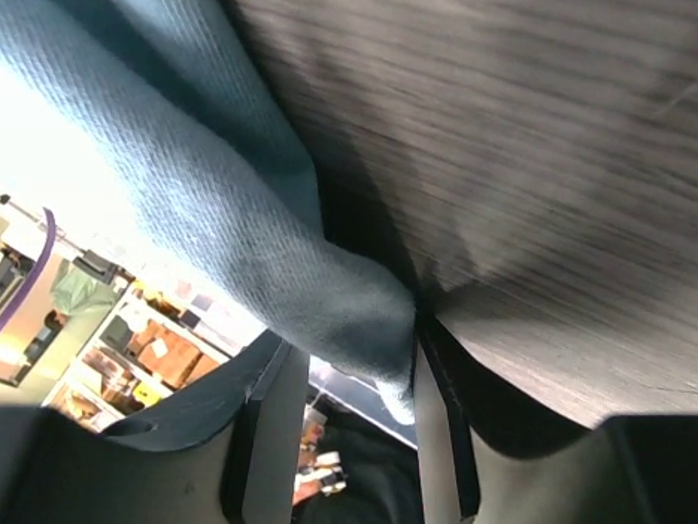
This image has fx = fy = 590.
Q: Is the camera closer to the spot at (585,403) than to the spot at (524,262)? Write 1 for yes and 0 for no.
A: 0
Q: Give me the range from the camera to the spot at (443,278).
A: around 120 millimetres
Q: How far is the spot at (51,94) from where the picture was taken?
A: around 72 millimetres
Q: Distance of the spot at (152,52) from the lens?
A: around 76 millimetres
